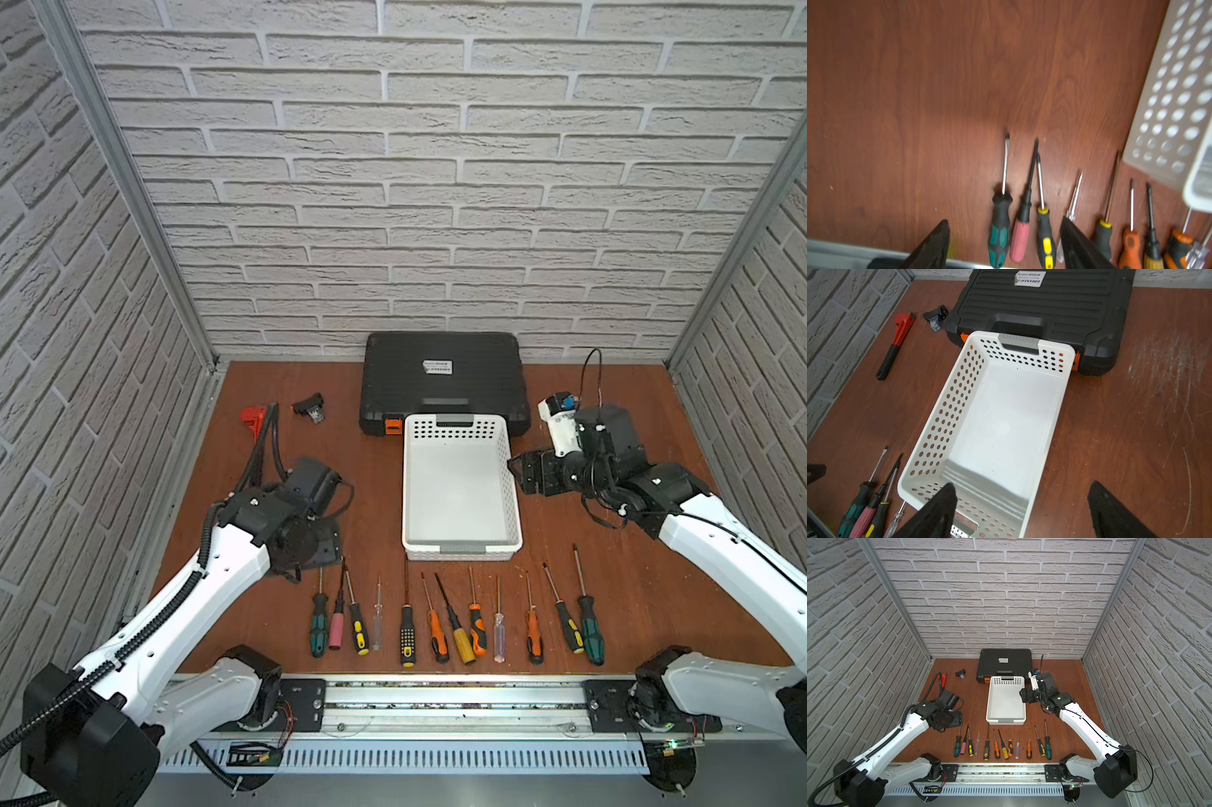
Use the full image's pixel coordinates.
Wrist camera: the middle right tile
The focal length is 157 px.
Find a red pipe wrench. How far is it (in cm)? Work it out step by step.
Position in the image: (900, 334)
Endpoints: (876, 378), (908, 312)
Size in the image = sqrt((908 - 876)**2 + (378 - 312)**2) = 73 px
Real size ~ 21.8 cm
Depth = focal length * real size / size in the image = 157 * 21.8 / 73 = 46.9 cm
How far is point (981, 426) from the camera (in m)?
0.33
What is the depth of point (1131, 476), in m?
0.25
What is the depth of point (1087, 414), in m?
0.29
